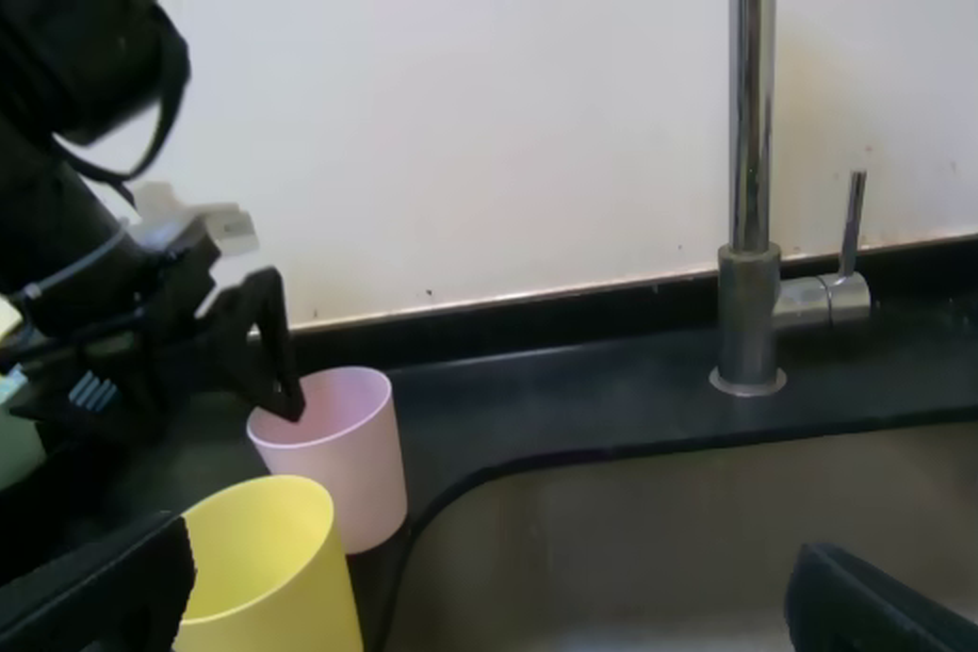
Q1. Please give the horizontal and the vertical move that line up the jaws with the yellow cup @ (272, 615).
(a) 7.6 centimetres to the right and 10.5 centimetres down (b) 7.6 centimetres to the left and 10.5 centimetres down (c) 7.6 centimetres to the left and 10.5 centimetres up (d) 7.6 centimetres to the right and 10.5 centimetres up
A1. (b) 7.6 centimetres to the left and 10.5 centimetres down

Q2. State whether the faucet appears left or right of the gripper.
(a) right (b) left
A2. (a) right

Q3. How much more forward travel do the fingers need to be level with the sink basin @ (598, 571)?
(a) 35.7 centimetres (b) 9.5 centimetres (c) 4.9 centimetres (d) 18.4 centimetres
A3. (d) 18.4 centimetres

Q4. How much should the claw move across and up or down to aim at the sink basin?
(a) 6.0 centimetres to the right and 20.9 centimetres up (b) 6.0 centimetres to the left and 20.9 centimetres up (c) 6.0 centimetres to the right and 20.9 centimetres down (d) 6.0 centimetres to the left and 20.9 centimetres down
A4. (c) 6.0 centimetres to the right and 20.9 centimetres down

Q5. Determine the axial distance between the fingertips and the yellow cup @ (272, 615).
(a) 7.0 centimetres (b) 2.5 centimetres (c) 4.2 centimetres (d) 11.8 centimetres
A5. (a) 7.0 centimetres

